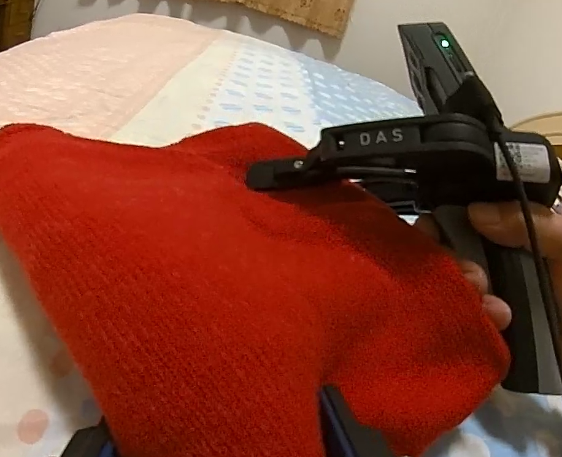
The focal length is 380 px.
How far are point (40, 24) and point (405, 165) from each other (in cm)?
254.2

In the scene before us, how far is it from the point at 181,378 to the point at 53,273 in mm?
53

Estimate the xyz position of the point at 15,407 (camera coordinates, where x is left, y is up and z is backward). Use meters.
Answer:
(0.095, -0.061, -0.098)

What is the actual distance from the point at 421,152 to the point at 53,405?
0.534ft

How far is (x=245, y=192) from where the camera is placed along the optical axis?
0.159 m

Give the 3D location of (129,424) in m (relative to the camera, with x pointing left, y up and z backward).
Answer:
(0.036, -0.047, -0.076)

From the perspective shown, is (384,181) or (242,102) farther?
(242,102)

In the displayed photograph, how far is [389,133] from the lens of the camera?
134mm

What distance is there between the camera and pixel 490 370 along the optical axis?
0.413 feet

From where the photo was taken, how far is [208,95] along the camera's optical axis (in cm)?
48.3

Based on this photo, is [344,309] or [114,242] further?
[344,309]

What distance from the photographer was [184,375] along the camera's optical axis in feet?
0.266

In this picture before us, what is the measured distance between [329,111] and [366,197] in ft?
1.671

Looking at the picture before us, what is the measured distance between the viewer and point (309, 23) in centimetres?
188.5

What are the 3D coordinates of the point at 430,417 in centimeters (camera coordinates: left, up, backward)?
(-5.9, -6.8, -12.1)

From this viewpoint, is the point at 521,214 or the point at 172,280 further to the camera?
the point at 521,214

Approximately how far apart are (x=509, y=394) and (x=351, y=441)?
0.183 m

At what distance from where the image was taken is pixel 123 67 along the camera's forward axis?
1.608 feet

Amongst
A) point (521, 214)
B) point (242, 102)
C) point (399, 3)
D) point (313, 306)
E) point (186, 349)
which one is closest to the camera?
point (186, 349)

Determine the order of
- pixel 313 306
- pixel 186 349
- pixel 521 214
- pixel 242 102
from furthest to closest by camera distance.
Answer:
pixel 242 102, pixel 521 214, pixel 313 306, pixel 186 349

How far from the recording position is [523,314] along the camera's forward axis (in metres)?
0.148

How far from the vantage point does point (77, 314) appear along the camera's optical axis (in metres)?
0.090

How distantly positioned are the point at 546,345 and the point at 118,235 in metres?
0.188
